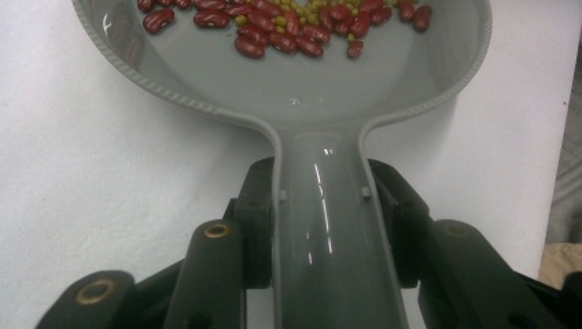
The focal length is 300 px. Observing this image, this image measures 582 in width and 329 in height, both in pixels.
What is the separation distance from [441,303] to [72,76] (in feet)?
0.53

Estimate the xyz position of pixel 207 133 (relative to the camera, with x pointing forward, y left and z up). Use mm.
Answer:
(129, 36, 14)

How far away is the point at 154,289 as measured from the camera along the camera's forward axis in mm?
62

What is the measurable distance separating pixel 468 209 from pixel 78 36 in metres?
0.20

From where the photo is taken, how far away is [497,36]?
7.29 inches

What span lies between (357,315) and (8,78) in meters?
0.17

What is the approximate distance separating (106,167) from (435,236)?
0.390 feet

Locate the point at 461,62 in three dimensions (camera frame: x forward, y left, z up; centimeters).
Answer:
(13.3, -7.7, 4.6)

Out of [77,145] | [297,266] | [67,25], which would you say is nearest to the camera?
[297,266]

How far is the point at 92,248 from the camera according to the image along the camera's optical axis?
10.6cm

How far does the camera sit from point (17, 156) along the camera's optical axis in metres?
0.12

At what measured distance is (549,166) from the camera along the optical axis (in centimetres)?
14.9

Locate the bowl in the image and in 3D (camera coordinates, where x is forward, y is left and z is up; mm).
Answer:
[302,76], at (161, -6, 48)

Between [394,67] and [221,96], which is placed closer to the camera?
[221,96]

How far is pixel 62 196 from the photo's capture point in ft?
0.37

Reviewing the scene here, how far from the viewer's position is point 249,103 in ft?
0.46

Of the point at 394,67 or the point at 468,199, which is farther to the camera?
the point at 394,67

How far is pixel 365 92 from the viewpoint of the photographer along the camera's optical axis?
6.20 inches
